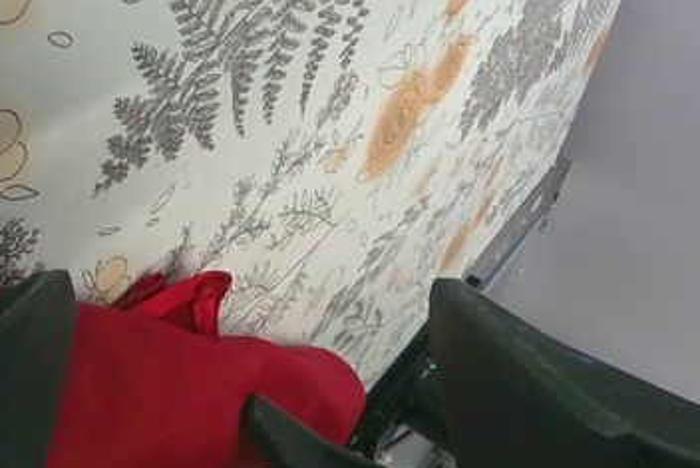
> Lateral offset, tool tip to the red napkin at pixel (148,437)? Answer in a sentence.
The left-right offset of the red napkin at pixel (148,437) with respect to the end effector is 2.4 cm left.
